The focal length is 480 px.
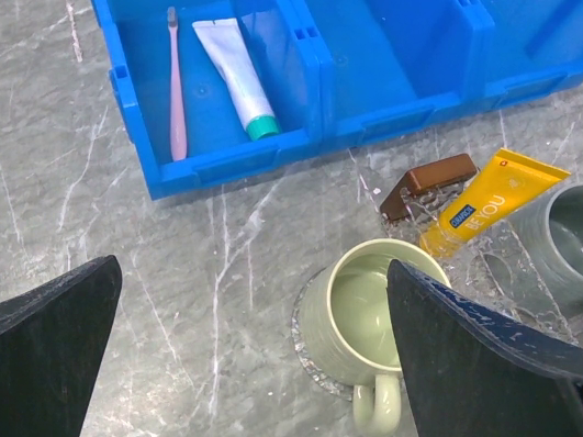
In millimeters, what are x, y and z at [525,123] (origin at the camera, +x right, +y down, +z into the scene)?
(249, -101, 514)

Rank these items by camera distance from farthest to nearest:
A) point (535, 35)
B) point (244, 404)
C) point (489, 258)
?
point (535, 35)
point (489, 258)
point (244, 404)

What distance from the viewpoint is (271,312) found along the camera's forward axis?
0.40 metres

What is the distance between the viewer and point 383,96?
499mm

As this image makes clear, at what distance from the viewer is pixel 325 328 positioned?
32.5 centimetres

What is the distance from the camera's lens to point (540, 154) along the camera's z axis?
50.1 centimetres

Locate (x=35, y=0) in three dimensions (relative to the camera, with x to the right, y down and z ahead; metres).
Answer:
(-0.276, -0.235, 0.492)

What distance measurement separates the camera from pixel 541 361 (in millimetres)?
74

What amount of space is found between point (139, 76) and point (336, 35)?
218mm

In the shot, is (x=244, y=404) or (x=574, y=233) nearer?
(x=244, y=404)

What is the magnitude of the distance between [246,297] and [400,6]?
0.33 m

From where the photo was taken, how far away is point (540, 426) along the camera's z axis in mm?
67

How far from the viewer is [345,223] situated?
1.449 feet

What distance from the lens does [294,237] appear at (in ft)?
1.41

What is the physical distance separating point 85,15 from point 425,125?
37.4cm

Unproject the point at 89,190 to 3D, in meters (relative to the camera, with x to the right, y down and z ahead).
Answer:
(-0.183, -0.025, 0.420)

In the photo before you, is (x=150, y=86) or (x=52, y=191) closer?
(x=52, y=191)

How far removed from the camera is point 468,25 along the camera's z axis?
0.41 metres

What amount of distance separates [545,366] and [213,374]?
0.34 m

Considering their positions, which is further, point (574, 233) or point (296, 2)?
point (574, 233)

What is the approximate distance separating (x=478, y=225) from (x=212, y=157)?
0.700 ft

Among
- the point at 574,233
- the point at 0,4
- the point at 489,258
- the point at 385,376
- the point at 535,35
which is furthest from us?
the point at 535,35

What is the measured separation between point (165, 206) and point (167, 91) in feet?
0.41
